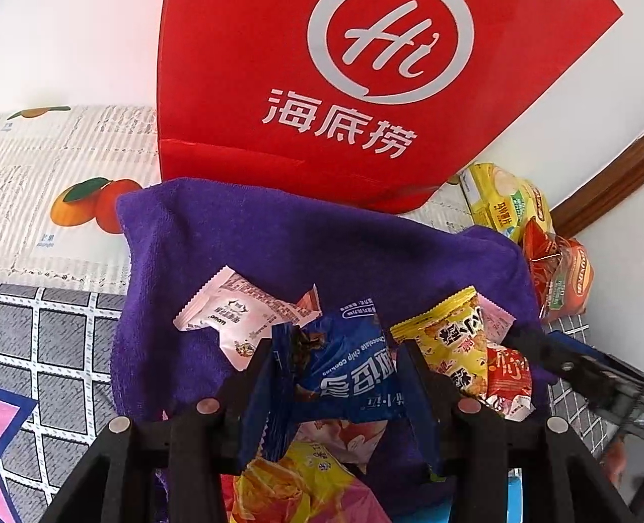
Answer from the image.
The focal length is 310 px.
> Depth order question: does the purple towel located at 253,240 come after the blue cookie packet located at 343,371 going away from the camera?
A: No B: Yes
B
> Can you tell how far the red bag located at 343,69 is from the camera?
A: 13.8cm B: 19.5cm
A
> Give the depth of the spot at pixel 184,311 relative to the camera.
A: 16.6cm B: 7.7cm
A
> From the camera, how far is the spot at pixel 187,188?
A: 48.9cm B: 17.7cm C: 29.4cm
B
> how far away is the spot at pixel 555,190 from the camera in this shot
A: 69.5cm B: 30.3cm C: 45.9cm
C
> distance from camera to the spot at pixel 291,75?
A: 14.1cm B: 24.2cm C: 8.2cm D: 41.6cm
A
